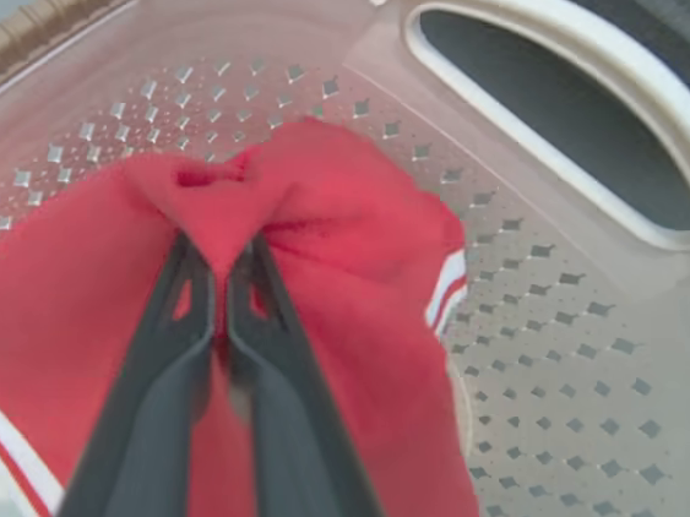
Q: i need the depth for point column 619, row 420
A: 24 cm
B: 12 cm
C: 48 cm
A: A: 24 cm
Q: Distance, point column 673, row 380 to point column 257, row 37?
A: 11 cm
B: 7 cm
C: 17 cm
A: C: 17 cm
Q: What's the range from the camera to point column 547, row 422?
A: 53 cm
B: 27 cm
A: B: 27 cm
